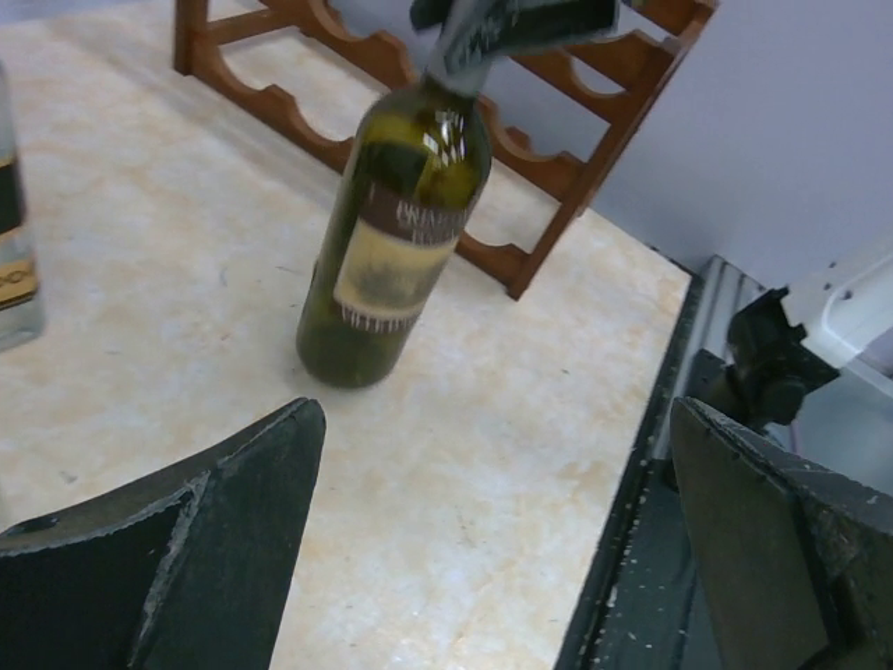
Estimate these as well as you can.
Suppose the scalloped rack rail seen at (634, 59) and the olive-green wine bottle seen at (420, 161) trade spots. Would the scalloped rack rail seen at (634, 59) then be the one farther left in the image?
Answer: yes
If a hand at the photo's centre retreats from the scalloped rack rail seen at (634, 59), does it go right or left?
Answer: left
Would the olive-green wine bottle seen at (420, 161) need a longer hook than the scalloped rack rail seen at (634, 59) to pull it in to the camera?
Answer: no
